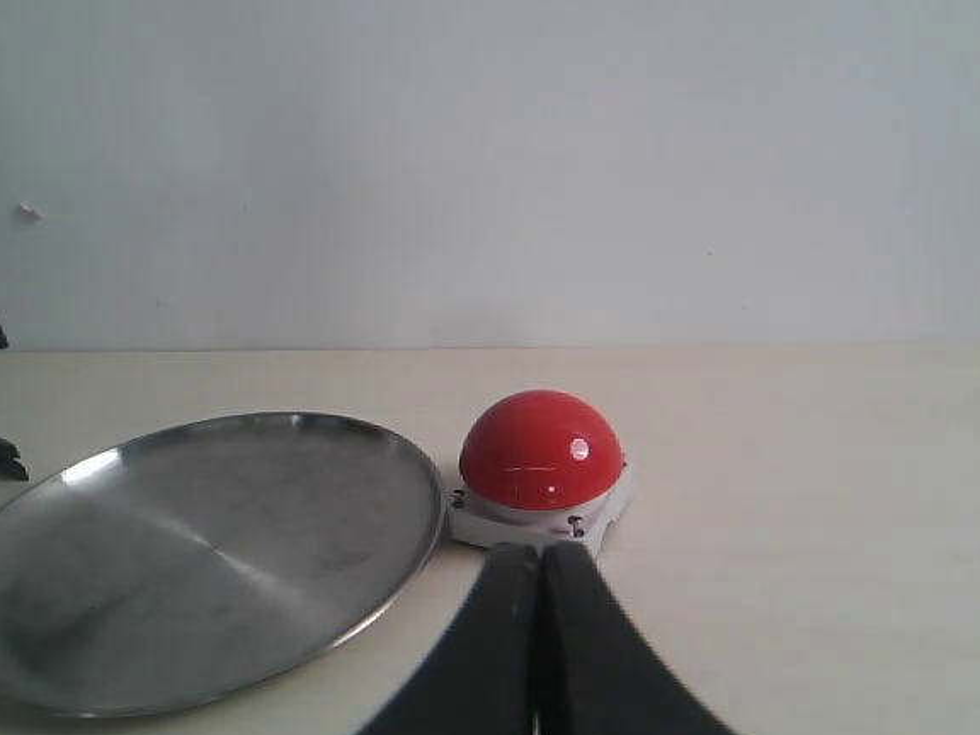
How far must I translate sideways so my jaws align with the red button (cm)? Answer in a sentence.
To be in line with the red button, the fingertips should slide 0.7 cm right.
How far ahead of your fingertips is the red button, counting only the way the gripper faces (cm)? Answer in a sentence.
The along-axis distance from the fingertips to the red button works out to 30.6 cm.
